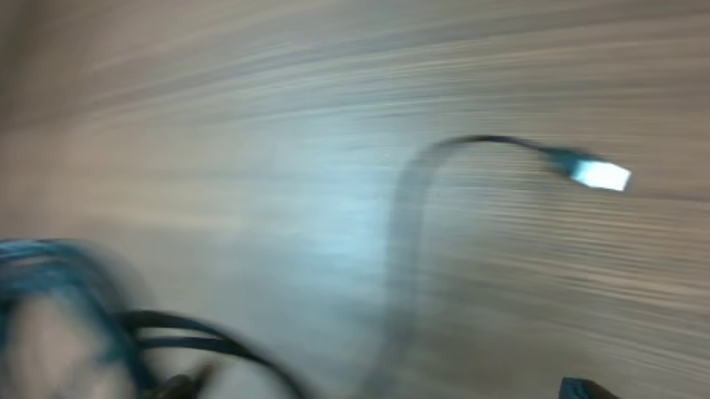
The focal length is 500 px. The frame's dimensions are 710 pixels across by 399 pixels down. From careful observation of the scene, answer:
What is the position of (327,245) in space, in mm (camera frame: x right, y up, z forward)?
(-19, -32, 350)

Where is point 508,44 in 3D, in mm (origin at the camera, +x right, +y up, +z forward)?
(96, 97, 312)

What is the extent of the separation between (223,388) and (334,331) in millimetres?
108

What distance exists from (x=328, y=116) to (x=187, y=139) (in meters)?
0.169

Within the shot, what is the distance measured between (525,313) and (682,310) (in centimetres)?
7.3

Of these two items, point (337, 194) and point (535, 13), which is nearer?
point (535, 13)

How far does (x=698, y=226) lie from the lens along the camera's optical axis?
0.735ft

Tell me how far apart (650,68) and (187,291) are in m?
0.367

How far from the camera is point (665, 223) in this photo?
0.232 m

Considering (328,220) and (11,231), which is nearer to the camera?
(328,220)

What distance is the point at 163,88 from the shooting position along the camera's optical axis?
53.6 cm

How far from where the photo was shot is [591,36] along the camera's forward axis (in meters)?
0.282

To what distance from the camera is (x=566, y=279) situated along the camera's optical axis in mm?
252

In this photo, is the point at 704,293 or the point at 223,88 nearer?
the point at 704,293

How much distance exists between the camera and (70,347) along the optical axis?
0.499m

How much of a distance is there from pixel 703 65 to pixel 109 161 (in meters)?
0.540

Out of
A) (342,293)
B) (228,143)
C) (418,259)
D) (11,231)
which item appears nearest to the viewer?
(418,259)

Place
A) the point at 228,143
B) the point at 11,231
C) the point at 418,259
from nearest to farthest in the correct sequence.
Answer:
1. the point at 418,259
2. the point at 228,143
3. the point at 11,231

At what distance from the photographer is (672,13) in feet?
0.849

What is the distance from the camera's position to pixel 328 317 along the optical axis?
331 mm

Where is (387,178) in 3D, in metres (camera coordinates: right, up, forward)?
(0.022, 0.014, 0.336)

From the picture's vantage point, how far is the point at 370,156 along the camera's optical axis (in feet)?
1.149

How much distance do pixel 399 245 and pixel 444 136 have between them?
0.075 metres
